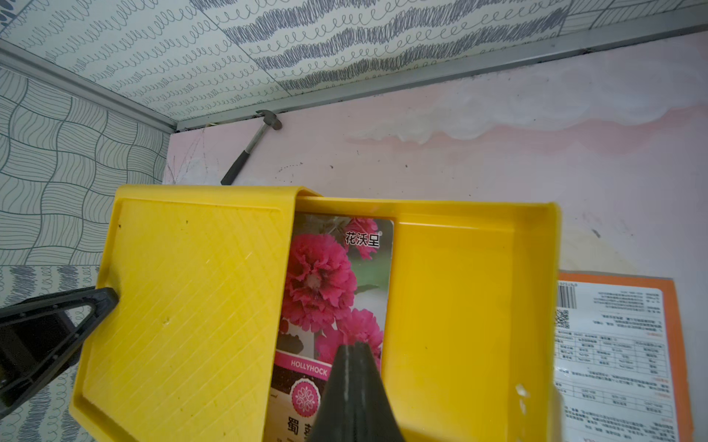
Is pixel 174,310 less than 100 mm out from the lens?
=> no
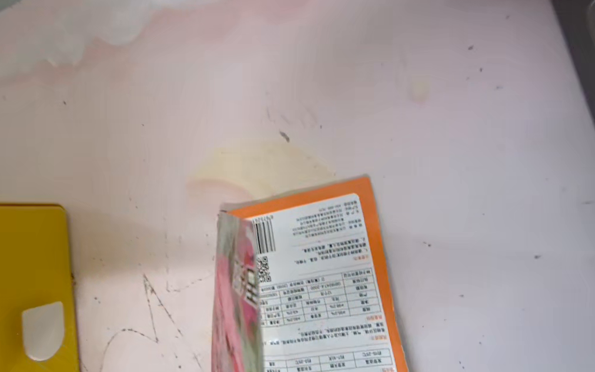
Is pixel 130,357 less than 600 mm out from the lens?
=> yes
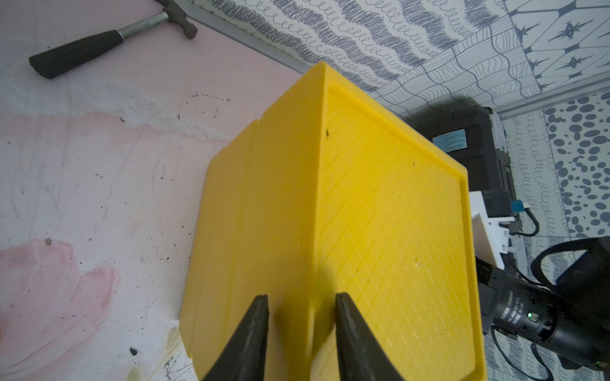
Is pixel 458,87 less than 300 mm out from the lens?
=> no
